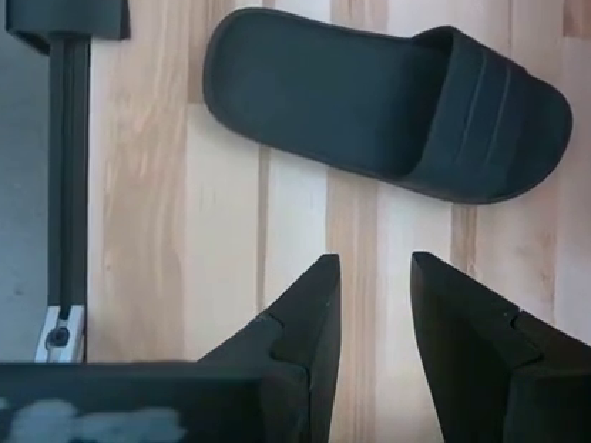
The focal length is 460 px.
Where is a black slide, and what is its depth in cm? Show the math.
Pixel: (415, 110)
Opposite edges: (209, 42), (564, 148)
Size in the image = √((564 − 209)² + (148 − 42)²) = 370 px
Physical size ≈ 23.8 cm
Depth = focal length × physical size ÷ size in the image = 460 × 23.8 ÷ 370 = 29.6 cm
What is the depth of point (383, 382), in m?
0.32
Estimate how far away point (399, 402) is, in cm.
31.9
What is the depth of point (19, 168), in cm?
99.2
